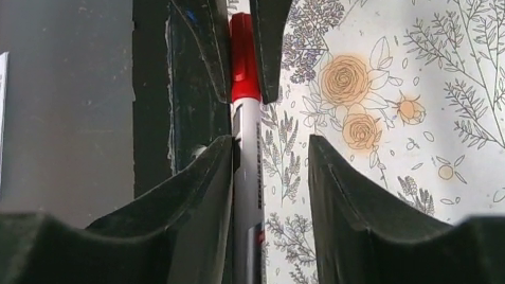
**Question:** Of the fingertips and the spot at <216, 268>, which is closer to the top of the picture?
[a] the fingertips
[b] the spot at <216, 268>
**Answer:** [a]

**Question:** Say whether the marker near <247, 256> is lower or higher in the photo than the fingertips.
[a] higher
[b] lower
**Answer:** [b]

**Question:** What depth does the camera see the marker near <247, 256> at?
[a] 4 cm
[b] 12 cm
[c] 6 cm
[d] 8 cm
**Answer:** [b]

